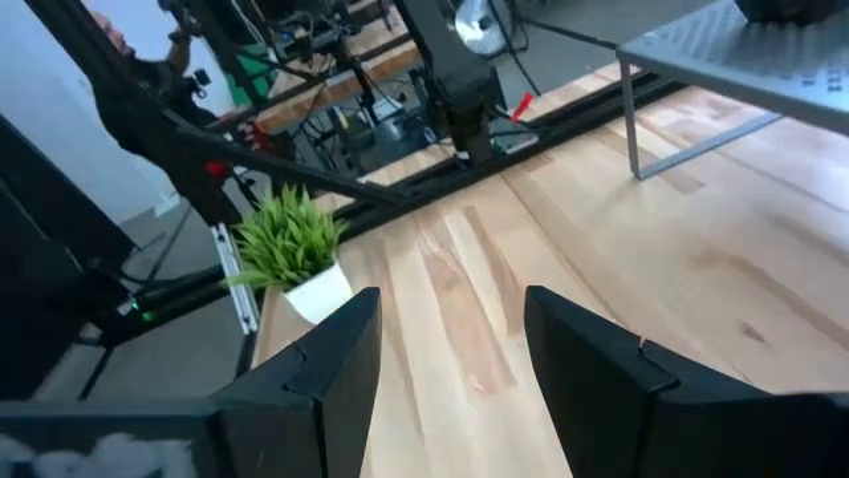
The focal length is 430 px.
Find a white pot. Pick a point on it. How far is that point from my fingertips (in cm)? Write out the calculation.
Where the fingertips would meet: at (463, 309), depth ≈ 10.9 cm
White pot: at (320, 296), depth ≈ 48.1 cm
Forward = object depth − fingertip depth = 48.1 − 10.9 = 37.2 cm
Right of the fingertips ≈ -12.4 cm
Down from the fingertips ≈ 4.9 cm
Distance = √(forward² + right² + down²) = √(37.2² + (-12.4)² + 4.9²) = 39.5 cm
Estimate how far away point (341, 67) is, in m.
1.550
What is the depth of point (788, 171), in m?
0.416
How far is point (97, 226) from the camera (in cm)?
312.5
